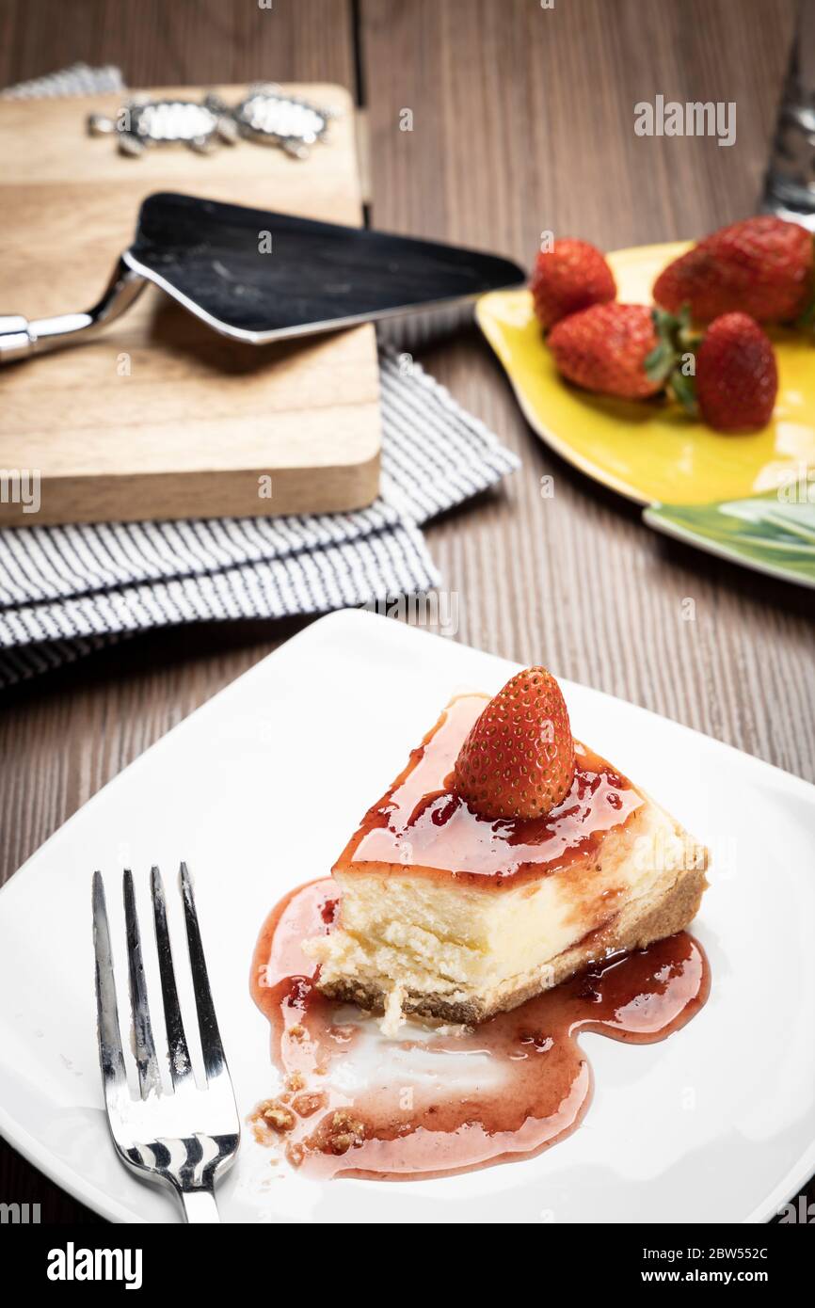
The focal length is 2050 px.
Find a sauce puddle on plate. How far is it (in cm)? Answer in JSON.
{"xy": [443, 1063], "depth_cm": 45.3}
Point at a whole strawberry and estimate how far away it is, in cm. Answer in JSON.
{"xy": [519, 751], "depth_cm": 45.4}
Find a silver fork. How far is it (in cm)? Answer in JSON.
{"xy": [180, 1112], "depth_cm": 42.8}
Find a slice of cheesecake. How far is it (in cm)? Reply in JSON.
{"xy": [497, 882], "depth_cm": 45.3}
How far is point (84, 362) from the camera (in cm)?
61.7
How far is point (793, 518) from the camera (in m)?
0.58
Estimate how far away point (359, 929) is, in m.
0.47
